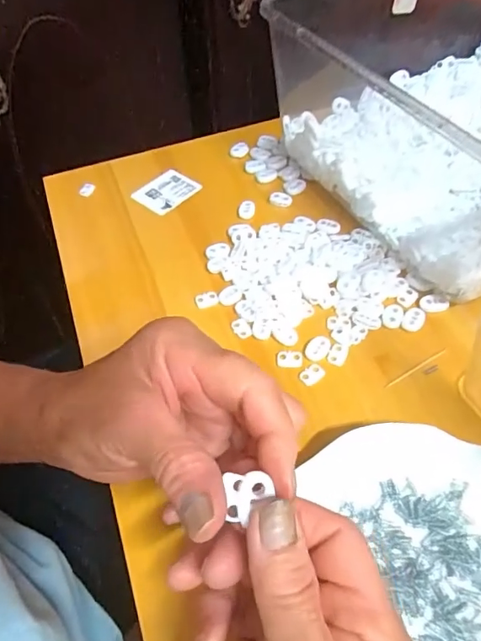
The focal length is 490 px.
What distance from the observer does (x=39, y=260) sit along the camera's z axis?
0.72 m

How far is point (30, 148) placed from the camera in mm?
657

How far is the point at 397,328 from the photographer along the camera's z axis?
38.7 centimetres

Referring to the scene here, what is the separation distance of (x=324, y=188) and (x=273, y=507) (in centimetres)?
37.2

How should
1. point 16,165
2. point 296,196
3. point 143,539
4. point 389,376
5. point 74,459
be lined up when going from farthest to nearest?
point 16,165, point 296,196, point 389,376, point 143,539, point 74,459

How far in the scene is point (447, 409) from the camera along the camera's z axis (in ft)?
1.13

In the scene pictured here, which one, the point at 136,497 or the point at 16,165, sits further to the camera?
the point at 16,165

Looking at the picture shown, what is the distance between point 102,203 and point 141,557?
34.9cm

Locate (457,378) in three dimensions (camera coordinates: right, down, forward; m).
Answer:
(0.156, 0.043, 0.359)

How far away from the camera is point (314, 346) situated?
1.225 ft

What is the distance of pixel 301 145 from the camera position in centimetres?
48.5

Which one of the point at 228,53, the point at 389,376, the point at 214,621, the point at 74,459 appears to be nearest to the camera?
the point at 214,621

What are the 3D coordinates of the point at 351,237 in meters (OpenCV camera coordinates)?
(0.097, -0.072, 0.441)

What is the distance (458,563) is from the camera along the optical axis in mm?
275

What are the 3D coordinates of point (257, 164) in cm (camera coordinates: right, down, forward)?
(1.6, -16.2, 52.4)

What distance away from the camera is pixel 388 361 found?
370mm

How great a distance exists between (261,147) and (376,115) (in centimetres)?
12.5

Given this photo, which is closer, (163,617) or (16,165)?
(163,617)

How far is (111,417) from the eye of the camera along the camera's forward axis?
0.20 meters

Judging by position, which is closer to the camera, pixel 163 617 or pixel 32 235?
pixel 163 617

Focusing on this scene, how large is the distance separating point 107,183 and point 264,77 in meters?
0.44

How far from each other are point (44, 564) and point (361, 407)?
0.23 m

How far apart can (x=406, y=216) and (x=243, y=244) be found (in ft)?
0.47
